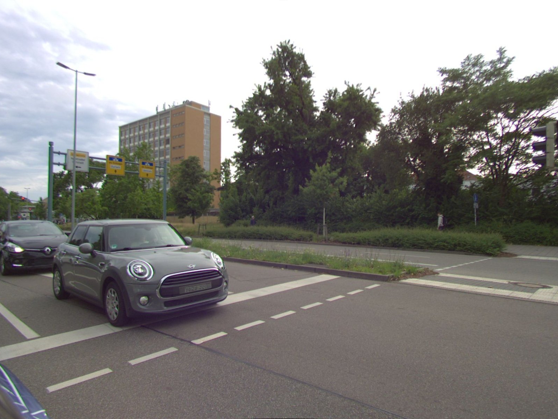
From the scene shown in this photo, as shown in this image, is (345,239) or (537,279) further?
(345,239)

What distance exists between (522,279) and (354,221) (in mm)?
21449

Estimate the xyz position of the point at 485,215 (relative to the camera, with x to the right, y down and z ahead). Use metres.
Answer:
(13.76, 0.40, 22.93)

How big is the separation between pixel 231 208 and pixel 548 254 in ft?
110

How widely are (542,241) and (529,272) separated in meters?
13.0

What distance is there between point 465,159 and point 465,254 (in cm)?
1243

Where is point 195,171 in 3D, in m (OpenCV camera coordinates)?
(-12.89, -5.68, 54.39)

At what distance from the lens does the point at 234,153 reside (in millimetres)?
38653

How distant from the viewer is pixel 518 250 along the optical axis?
55.8 feet

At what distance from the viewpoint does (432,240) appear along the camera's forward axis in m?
17.2

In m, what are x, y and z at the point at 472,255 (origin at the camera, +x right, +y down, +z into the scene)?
(8.70, 2.00, 15.45)

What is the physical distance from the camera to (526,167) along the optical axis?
27311 millimetres

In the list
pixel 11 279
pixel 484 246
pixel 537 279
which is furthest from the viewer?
pixel 484 246

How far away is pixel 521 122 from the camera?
22876mm

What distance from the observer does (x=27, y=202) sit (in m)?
68.6

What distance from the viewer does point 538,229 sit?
19.5m

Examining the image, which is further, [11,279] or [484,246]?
[484,246]

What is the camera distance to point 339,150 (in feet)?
103

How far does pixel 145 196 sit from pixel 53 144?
109 feet

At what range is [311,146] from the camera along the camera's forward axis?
100 ft

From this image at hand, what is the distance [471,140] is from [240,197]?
91.6 ft

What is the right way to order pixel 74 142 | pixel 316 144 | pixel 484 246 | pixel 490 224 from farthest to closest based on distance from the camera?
pixel 316 144
pixel 74 142
pixel 490 224
pixel 484 246

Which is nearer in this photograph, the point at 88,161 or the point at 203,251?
the point at 203,251
